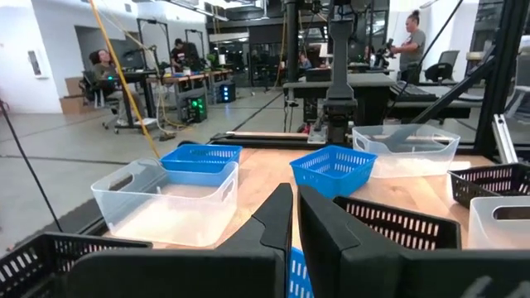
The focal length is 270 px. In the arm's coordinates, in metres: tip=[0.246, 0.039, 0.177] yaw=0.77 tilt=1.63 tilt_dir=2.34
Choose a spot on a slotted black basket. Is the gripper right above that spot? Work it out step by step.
Slotted black basket: at (424, 232)
Spot straight below the gripper: below the image
Offset right in the image ≈ 0.179 m
Offset up in the image ≈ 0.190 m
Image right, in the arm's axes = (cos(yaw), sin(yaw)) = (cos(0.77), sin(0.77)) = (0.718, 0.696)
Image up, in the arm's axes = (-sin(yaw), cos(yaw)) = (-0.696, 0.718)
Move = offset right × image right + offset up × image up = 0.179 × (0.718, 0.696) + 0.190 × (-0.696, 0.718) = (-0.004, 0.261) m
Goal = tip + move = (0.246, 0.039) + (-0.004, 0.261) = (0.242, 0.300) m
Length of the move = √((-0.004)² + 0.261²) = 0.261 m
Lined up (within 0.02 m)? 0.261 ≥ 0.02, so no
